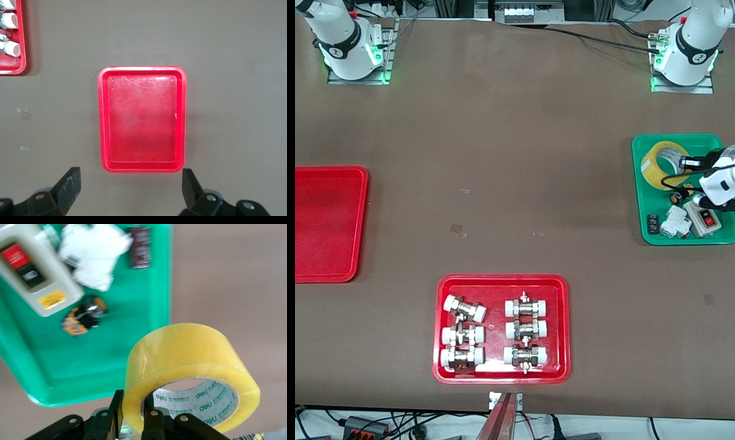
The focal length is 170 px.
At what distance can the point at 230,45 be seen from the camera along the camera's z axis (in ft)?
1.72

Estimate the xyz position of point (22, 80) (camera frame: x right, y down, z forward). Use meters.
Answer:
(-0.394, -0.091, 0.555)

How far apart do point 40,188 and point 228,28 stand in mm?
810

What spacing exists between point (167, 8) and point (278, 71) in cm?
39.1

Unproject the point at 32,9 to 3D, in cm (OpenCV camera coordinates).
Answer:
(-34.4, -30.2, 52.6)

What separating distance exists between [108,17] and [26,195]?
0.66 meters

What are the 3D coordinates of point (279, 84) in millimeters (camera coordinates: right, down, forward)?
(420, -76, 537)

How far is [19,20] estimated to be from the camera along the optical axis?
1.665 ft

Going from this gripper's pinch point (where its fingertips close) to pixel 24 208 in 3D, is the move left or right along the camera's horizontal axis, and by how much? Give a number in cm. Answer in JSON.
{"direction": "left", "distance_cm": 5.9}

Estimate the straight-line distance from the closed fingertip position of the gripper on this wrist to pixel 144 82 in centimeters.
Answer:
40.6

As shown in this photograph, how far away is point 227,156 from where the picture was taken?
570 mm

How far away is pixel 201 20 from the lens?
0.52 metres

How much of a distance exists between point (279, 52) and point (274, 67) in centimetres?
4.4

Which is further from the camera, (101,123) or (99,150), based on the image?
(99,150)

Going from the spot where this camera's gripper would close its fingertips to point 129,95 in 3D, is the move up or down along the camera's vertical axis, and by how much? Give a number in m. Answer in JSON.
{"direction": "up", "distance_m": 0.101}

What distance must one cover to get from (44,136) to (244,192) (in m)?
0.70

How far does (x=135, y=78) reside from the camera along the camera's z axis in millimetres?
544

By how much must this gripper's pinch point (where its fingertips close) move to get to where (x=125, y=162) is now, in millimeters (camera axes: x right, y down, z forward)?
(-52, 120, 414)

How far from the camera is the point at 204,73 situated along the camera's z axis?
21.19 inches

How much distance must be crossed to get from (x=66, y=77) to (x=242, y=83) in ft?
1.82

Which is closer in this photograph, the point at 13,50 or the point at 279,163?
the point at 13,50

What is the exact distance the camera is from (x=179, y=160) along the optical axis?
559 millimetres

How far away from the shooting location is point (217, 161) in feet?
1.88

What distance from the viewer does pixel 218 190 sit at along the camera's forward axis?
1.921 feet

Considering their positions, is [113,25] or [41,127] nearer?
[113,25]
